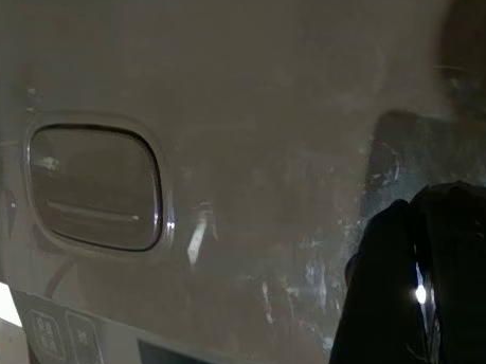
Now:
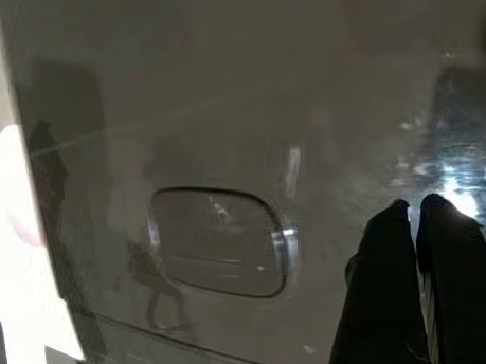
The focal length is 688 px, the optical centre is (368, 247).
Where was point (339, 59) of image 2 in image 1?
out of view
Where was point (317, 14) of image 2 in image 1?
out of view
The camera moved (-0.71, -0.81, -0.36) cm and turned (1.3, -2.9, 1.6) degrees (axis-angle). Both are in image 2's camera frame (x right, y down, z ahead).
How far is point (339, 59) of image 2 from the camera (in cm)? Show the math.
Match in image 1: out of view, so can't triangulate
Depth ≈ 15.5 cm
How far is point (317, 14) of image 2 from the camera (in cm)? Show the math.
Match in image 1: out of view, so can't triangulate
Depth ≈ 15.5 cm
